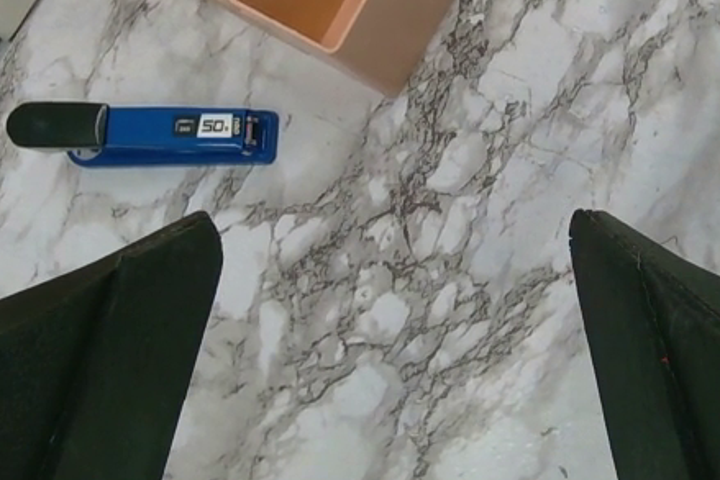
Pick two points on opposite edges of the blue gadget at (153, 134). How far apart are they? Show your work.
Actual size ~ 15.3 cm
Opposite edges: (9, 134), (277, 134)
Size in the image = 277 - 9 = 268 px
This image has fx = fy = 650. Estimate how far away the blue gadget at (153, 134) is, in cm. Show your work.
Distance from the camera = focal length * actual size / size in the image = 650 * 15.3 / 268 = 37.1 cm
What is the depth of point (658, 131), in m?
0.328
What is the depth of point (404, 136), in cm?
36.5
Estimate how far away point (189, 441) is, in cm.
37.0
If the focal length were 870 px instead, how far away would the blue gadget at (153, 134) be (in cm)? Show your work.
Distance from the camera = focal length * actual size / size in the image = 870 * 15.3 / 268 = 49.7 cm
